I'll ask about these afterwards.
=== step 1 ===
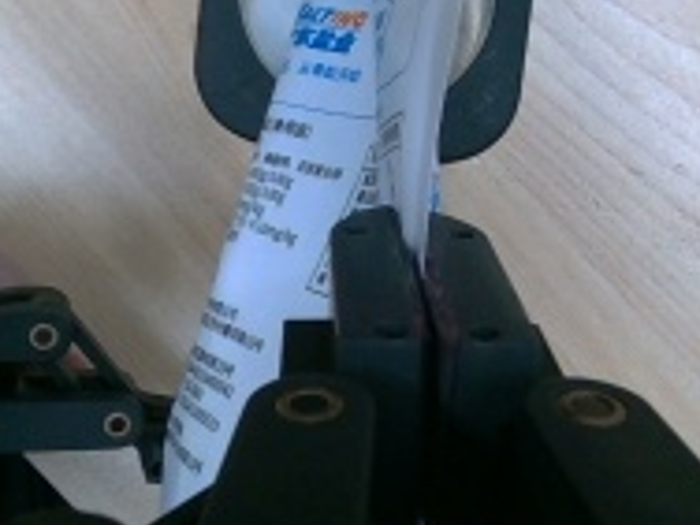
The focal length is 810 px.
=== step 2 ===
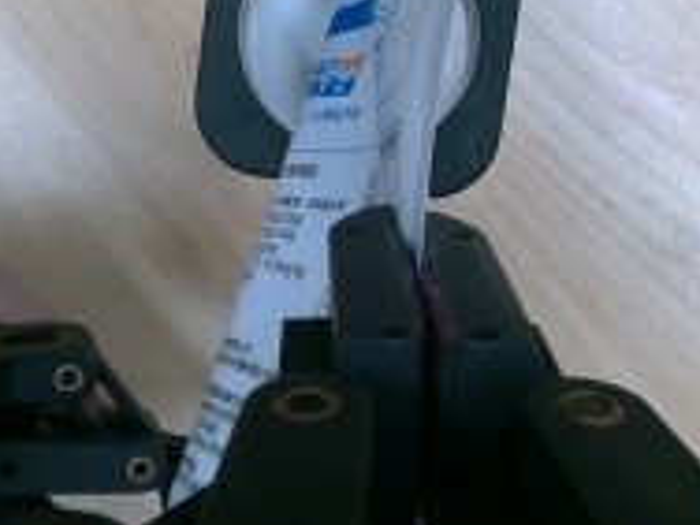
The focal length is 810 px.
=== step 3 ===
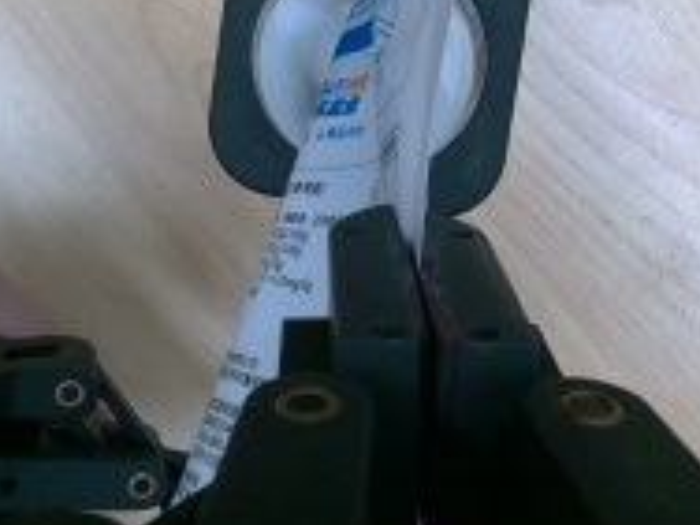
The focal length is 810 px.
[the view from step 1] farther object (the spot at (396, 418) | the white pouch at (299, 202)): the white pouch at (299, 202)
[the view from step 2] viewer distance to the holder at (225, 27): 18.9 centimeters
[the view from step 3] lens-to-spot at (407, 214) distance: 11.8 centimeters
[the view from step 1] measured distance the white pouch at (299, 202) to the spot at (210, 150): 13.5 centimeters
